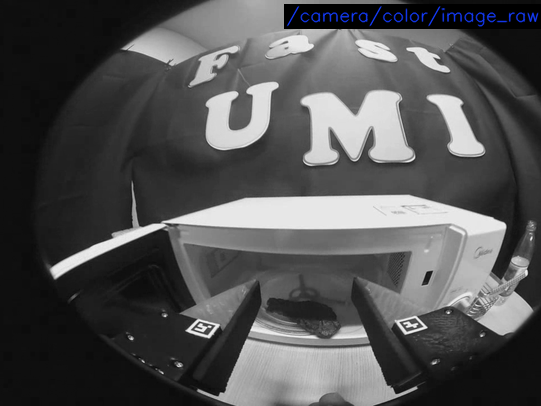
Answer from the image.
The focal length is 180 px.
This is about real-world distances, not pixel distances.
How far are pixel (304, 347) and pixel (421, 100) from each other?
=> about 81.5 cm
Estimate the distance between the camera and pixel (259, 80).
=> about 58.1 cm
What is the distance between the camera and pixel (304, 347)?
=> about 19.0 cm
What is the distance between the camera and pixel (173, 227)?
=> about 18.8 cm
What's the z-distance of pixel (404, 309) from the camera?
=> about 7.2 cm
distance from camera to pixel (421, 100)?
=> about 36.2 cm
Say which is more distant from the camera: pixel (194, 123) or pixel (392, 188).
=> pixel (194, 123)
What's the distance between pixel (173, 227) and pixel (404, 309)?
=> about 22.7 cm
